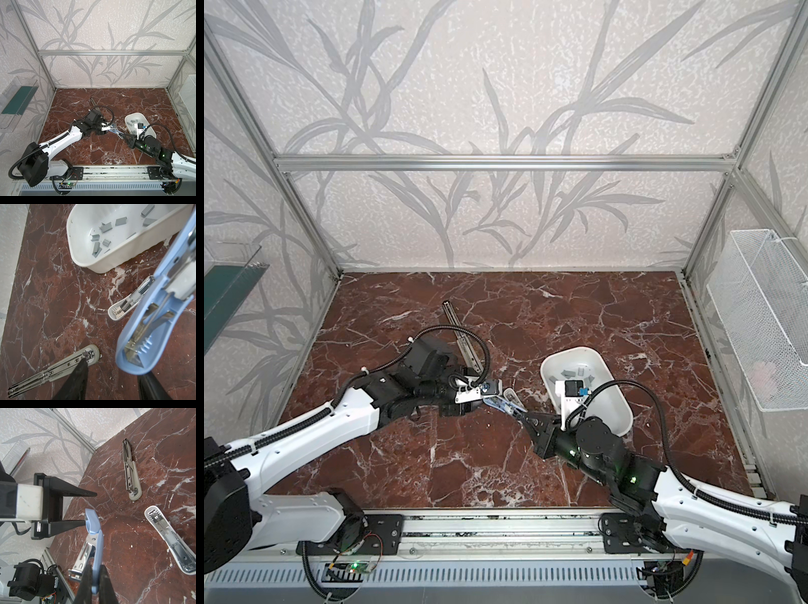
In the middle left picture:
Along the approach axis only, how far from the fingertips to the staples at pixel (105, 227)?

About 267mm

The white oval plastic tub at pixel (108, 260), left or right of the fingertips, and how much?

4mm left

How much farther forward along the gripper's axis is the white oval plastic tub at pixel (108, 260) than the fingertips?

About 158mm

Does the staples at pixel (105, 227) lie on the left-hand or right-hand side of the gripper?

Left

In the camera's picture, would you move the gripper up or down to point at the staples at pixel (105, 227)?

Up

